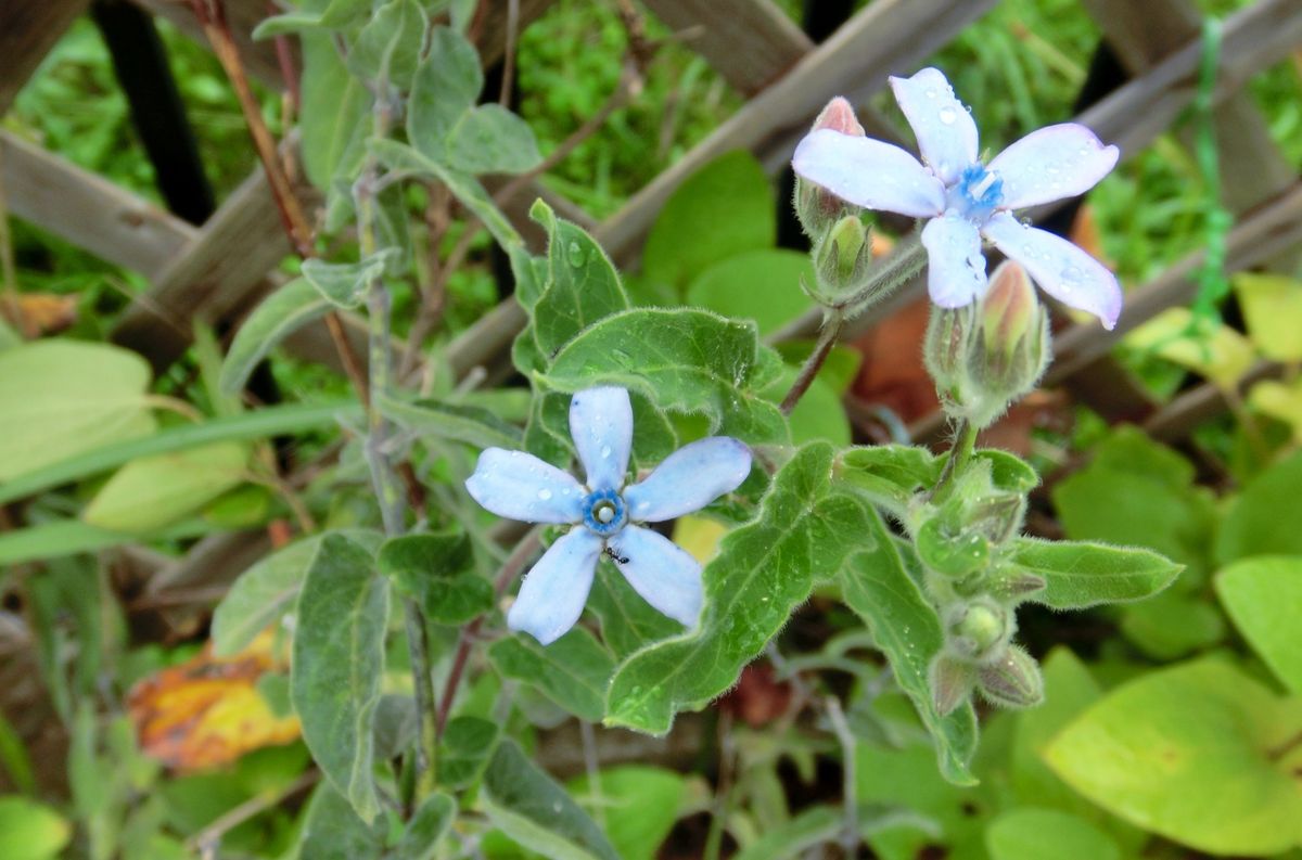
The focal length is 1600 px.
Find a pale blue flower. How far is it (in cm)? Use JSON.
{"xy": [971, 194], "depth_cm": 17.1}
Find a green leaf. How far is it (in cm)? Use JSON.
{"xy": [743, 597], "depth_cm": 16.5}
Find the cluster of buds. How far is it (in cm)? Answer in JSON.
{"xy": [978, 593], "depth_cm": 17.2}
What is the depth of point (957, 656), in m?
0.17
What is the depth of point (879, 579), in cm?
17.5
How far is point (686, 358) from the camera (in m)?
0.17
